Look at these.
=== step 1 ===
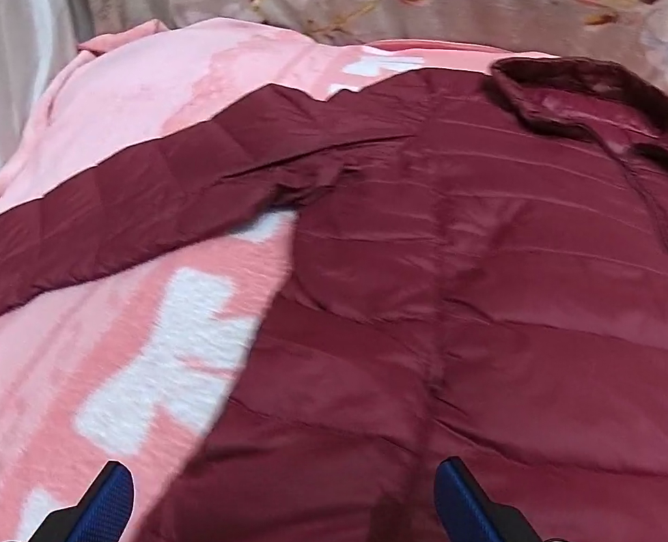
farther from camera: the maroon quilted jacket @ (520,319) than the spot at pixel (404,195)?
nope
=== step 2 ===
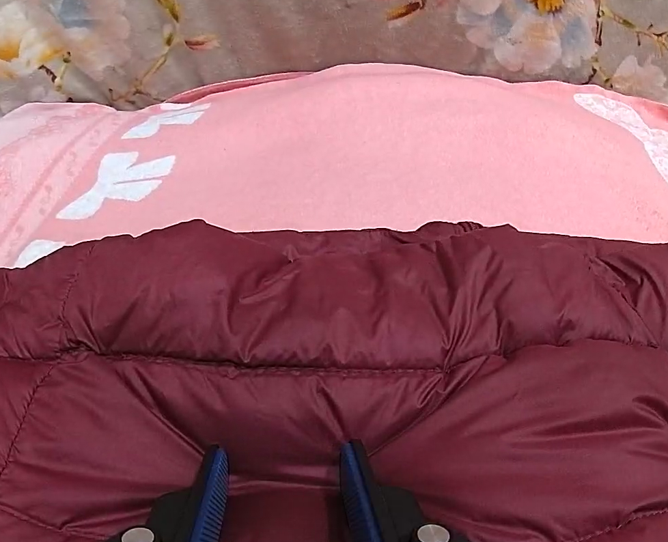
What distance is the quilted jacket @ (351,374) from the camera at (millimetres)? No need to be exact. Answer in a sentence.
The range from the camera to the quilted jacket @ (351,374) is 121 millimeters.
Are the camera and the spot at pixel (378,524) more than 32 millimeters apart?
yep
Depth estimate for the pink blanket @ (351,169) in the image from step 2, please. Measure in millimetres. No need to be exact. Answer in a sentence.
The pink blanket @ (351,169) in the image from step 2 appears at a camera distance of 324 millimeters.
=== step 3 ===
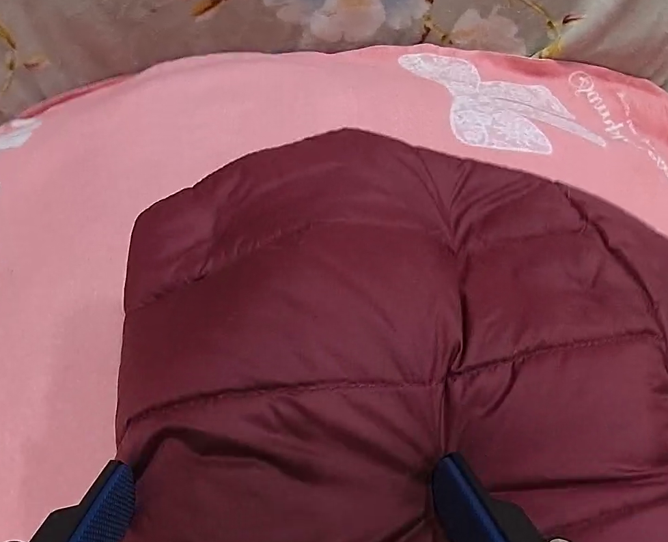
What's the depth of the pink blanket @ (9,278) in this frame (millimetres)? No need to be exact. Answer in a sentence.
Seen from the camera, the pink blanket @ (9,278) lies at a depth of 250 millimeters.
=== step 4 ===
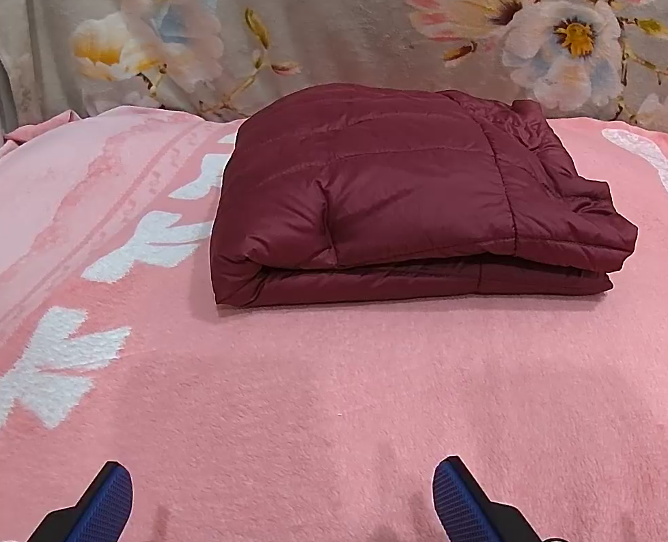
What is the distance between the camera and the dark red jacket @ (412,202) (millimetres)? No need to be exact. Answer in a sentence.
The dark red jacket @ (412,202) is at a depth of 215 millimeters.
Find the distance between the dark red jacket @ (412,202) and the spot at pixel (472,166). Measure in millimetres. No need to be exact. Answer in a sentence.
The direct distance between the dark red jacket @ (412,202) and the spot at pixel (472,166) works out to 48 millimeters.
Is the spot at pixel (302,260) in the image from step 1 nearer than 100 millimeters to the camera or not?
nope
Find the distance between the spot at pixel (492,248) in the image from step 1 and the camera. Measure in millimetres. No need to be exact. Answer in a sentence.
The spot at pixel (492,248) in the image from step 1 lies at roughly 219 millimeters from the camera.
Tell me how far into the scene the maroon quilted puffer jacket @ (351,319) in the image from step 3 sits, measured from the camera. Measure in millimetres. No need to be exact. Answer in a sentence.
The maroon quilted puffer jacket @ (351,319) in the image from step 3 appears at a camera distance of 121 millimeters.
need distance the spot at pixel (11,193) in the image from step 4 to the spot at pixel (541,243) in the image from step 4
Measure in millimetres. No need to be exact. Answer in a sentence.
The vector from the spot at pixel (11,193) in the image from step 4 to the spot at pixel (541,243) in the image from step 4 has a length of 572 millimeters.
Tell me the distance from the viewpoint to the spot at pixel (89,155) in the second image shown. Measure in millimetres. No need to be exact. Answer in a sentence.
The depth at the spot at pixel (89,155) in the second image shown is 392 millimeters.
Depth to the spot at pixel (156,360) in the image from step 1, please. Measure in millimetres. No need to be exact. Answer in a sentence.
The spot at pixel (156,360) in the image from step 1 appears at a camera distance of 184 millimeters.
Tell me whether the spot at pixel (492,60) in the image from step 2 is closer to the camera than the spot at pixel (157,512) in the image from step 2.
nope
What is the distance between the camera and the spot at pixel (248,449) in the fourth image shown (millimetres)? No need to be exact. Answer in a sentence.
The distance from the camera to the spot at pixel (248,449) in the fourth image shown is 157 millimeters.
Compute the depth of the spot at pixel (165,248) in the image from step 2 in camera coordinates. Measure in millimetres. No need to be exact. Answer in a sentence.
Measured from the camera, the spot at pixel (165,248) in the image from step 2 is 146 millimeters away.
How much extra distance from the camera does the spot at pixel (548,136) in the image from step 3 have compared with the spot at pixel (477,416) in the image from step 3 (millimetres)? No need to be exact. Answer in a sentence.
Behind the spot at pixel (477,416) in the image from step 3, at a greater camera distance, sits the spot at pixel (548,136) in the image from step 3, by 279 millimeters.
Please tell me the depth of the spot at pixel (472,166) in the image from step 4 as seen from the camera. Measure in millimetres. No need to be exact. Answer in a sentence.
The distance between the lens and the spot at pixel (472,166) in the image from step 4 is 229 millimeters.
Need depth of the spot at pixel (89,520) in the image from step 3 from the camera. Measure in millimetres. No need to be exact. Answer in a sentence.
The z-distance from the camera to the spot at pixel (89,520) in the image from step 3 is 67 millimeters.
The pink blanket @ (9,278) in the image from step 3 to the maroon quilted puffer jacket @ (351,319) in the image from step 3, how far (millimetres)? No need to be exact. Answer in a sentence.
The real-world distance between the pink blanket @ (9,278) in the image from step 3 and the maroon quilted puffer jacket @ (351,319) in the image from step 3 is approximately 277 millimeters.
